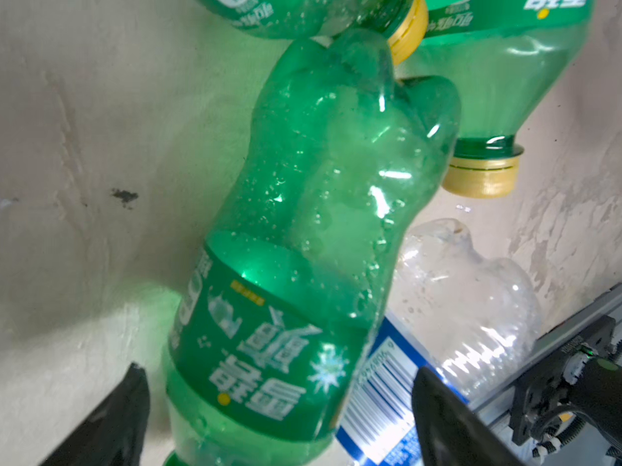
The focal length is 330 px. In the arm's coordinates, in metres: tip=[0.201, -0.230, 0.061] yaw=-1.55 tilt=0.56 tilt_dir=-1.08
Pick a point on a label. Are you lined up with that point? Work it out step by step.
Label: at (260, 362)
Where the gripper would land: (278, 385)
Offset right in the image ≈ -0.008 m
Offset up in the image ≈ 0.014 m
Image right, in the arm's axes = (cos(yaw), sin(yaw)) = (cos(-1.55), sin(-1.55)) = (0.021, -1.000)
Image up, in the arm's axes = (-sin(yaw), cos(yaw)) = (1.000, 0.021)
Move = offset right * image right + offset up * image up = -0.008 * (0.021, -1.000) + 0.014 * (1.000, 0.021) = (0.014, 0.008) m
Target = tip + move = (0.201, -0.230) + (0.014, 0.008) = (0.215, -0.222) m
Distance to move = sqrt(0.014^2 + 0.008^2) = 0.016 m
Lined up (within 0.02 m)? 0.016 < 0.02, so yes
